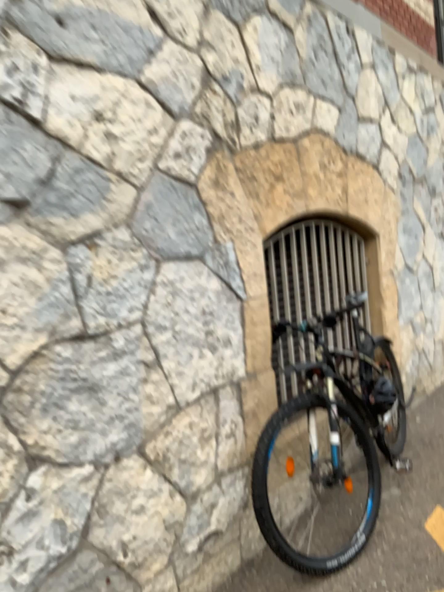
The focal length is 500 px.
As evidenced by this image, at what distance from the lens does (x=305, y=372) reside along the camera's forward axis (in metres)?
2.47

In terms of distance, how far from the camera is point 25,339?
4.70 ft

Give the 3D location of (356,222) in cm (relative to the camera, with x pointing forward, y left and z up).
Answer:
(317, -86, 43)

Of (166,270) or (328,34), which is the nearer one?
(166,270)

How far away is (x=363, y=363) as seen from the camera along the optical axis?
2771 mm

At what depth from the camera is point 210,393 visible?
2.04m

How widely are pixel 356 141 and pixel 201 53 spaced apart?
1444 millimetres

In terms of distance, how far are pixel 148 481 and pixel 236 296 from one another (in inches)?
32.9

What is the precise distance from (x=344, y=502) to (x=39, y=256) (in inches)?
76.8

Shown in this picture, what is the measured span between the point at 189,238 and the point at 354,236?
1629 mm

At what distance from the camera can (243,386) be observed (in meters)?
2.20

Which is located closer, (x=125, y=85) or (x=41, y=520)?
(x=41, y=520)

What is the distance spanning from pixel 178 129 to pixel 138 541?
1515 mm

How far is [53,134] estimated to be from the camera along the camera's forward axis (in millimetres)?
1521

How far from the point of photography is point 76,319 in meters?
1.58

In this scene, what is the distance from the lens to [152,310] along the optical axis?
1818 mm

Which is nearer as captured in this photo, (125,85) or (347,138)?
(125,85)

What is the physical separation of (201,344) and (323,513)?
1.14 metres

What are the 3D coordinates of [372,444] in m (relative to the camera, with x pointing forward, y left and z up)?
(2.39, -0.73, -0.74)

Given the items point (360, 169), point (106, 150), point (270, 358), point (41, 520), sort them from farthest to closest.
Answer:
point (360, 169) → point (270, 358) → point (106, 150) → point (41, 520)

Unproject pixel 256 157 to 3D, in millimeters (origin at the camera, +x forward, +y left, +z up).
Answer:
(2320, -167, 618)

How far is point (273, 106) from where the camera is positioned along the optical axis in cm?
244

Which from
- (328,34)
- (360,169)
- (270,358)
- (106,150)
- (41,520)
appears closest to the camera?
(41,520)
